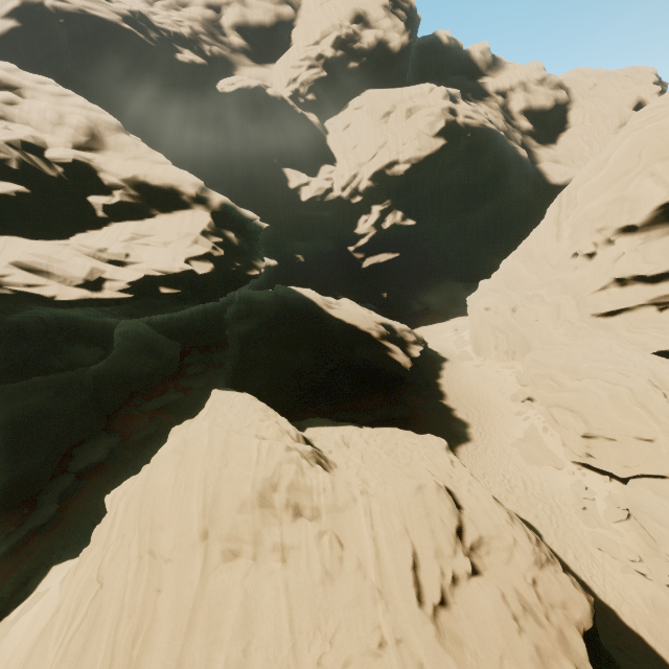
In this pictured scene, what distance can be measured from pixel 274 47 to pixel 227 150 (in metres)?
32.7

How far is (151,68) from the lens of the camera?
186 feet

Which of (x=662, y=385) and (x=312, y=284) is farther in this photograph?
(x=312, y=284)

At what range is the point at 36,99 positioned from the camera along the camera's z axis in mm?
22484

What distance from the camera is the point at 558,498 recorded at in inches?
768

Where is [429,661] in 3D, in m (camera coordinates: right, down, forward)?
(2.28, 7.88, 8.07)

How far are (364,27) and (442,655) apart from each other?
94.5 m

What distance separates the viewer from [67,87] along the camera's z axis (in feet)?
179

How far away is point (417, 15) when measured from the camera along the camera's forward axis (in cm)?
7981

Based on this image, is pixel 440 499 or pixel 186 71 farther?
pixel 186 71

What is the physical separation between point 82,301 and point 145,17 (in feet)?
247

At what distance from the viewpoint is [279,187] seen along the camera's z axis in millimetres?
60750

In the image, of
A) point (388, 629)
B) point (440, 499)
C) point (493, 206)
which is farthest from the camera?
point (493, 206)

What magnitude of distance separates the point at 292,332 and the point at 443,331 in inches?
1306

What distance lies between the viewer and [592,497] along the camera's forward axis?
1873 centimetres

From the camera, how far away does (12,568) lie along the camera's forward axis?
16.0 metres

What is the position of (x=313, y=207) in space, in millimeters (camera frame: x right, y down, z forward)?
(-3898, -23102, 60844)

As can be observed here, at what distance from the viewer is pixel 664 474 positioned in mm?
17328

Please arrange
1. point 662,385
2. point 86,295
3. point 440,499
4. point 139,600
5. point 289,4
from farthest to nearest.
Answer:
point 289,4 → point 662,385 → point 86,295 → point 440,499 → point 139,600

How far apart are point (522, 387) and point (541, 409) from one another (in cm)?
519

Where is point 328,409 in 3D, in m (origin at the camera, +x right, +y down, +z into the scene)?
(-0.49, 6.41, 28.69)

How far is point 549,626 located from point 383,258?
2211 inches
